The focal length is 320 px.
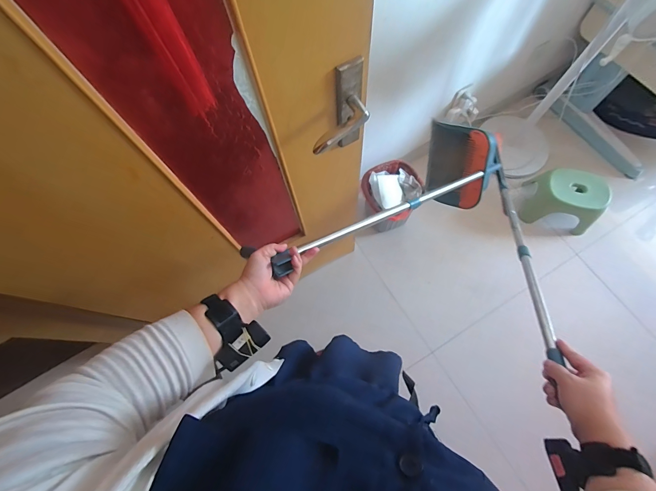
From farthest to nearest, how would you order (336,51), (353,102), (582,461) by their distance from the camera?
(353,102) → (336,51) → (582,461)

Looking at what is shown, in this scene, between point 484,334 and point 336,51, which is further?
point 484,334

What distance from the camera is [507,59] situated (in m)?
1.316

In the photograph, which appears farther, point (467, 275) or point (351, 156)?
point (467, 275)

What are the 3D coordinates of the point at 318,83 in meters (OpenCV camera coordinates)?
(-0.017, -0.270, 0.536)

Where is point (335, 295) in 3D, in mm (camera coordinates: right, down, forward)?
(34, 220, 1416)

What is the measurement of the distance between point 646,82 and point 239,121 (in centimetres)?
168.3

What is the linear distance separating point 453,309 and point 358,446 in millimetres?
1288

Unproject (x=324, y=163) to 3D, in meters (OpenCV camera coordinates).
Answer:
(-0.009, -0.196, 0.766)

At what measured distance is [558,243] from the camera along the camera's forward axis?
1.478 m

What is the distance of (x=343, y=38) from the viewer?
1.565 ft

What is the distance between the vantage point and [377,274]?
150.7cm

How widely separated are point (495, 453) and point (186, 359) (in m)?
1.313

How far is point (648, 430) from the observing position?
123.6cm

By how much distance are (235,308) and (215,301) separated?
1.15 inches

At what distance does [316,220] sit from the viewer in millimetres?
958

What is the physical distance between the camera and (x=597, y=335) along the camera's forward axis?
1346 mm

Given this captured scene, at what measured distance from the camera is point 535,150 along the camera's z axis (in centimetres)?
155.1

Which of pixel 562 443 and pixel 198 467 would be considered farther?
pixel 562 443

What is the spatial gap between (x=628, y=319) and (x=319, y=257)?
50.64 inches

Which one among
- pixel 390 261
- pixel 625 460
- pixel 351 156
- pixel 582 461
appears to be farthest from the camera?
pixel 390 261

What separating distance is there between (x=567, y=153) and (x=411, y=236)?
2.703 ft

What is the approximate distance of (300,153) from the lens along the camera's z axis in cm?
68.8
